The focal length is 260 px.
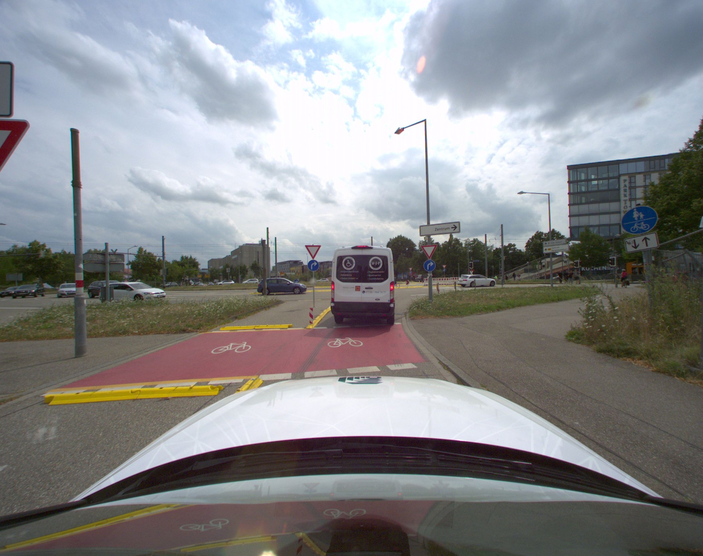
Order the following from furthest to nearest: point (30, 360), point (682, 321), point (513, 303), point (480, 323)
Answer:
point (513, 303) → point (480, 323) → point (30, 360) → point (682, 321)

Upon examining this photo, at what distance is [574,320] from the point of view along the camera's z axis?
5.90 meters

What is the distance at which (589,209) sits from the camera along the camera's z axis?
66.6m

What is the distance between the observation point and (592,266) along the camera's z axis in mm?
54996

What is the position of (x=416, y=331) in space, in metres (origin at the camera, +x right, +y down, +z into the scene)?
(1.74, 1.55, 7.57)

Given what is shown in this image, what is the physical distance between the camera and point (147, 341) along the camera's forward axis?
6.67 meters

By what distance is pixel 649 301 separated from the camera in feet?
14.5

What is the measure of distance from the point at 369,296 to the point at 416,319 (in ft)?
9.00

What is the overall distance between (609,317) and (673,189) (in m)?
30.7

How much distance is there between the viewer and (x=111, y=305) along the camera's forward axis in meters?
12.8

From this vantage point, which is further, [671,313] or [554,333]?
[554,333]

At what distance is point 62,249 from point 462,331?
281ft

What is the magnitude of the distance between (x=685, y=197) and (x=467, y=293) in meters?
22.5

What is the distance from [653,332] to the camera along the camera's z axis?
407 cm

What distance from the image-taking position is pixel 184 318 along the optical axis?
9390 mm

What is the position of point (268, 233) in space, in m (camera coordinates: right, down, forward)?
(-13.11, -6.39, 39.25)

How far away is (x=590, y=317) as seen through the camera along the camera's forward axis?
5.40 metres

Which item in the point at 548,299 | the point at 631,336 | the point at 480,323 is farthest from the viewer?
the point at 548,299

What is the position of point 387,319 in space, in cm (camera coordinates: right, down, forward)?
(100, 139, 851)

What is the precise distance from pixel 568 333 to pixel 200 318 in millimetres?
10636

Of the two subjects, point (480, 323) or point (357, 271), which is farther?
point (480, 323)

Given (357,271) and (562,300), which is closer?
(357,271)

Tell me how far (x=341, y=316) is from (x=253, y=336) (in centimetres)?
298
